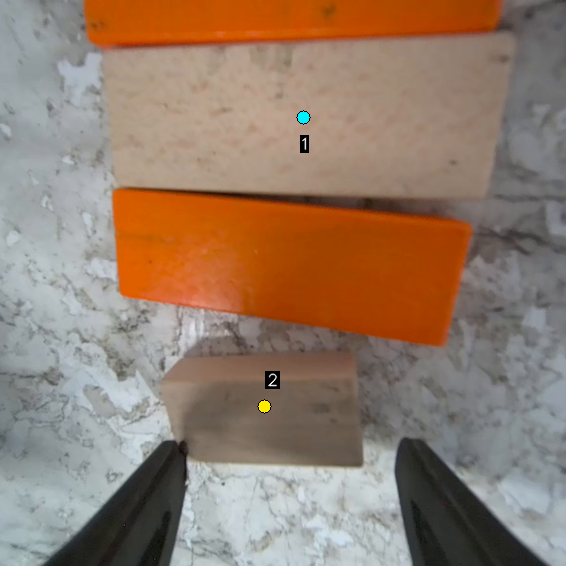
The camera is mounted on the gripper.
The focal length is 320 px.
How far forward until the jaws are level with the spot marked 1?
I'd say 1.5 cm.
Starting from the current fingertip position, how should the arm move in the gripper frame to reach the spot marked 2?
0.6 cm left, 1.8 cm up and 0.3 cm forward to reach the spot marked 2.
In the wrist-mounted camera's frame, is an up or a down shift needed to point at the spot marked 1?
Go up to aim at the spot marked 1.
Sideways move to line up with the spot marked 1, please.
Best guess: 0.4 cm right.
